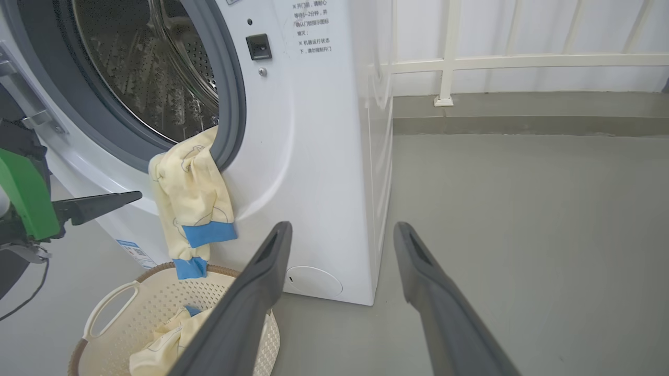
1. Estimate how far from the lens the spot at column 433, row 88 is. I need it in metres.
roughly 1.049 m
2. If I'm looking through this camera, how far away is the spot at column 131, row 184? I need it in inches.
roughly 17.0 in
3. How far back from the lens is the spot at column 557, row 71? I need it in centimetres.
roughly 95.0 cm
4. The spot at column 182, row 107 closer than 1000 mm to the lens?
yes
